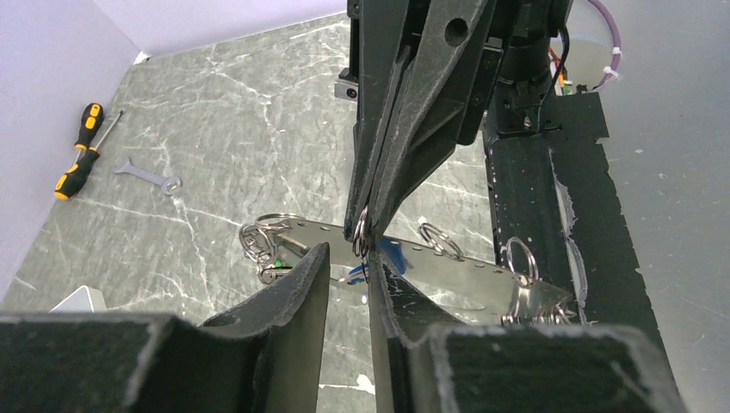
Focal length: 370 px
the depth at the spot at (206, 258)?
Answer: It's 18.7 inches away.
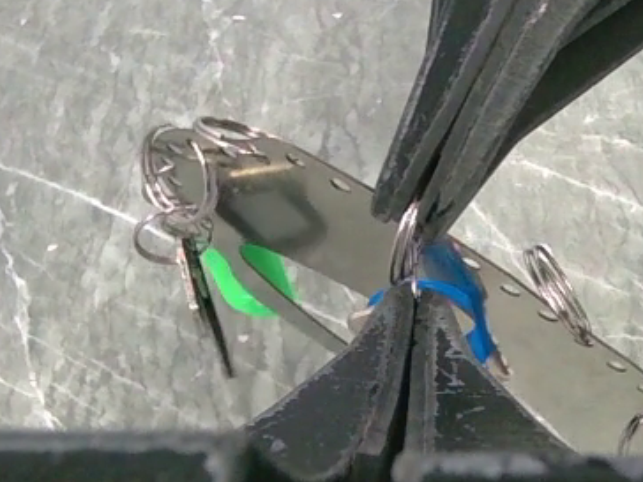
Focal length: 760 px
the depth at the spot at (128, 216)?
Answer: It's 18.0 inches away.
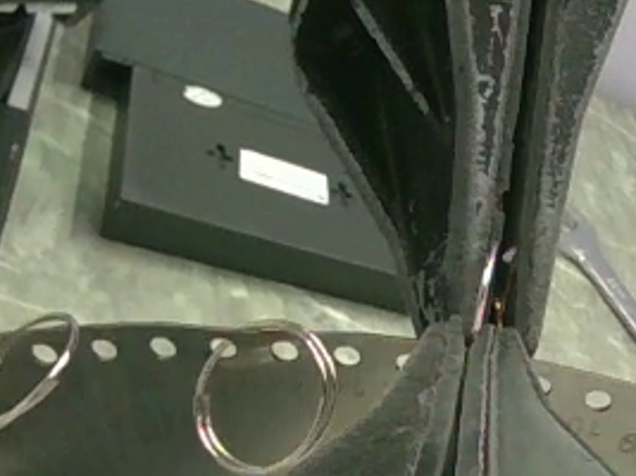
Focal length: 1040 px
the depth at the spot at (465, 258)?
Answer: It's 6.1 inches away.
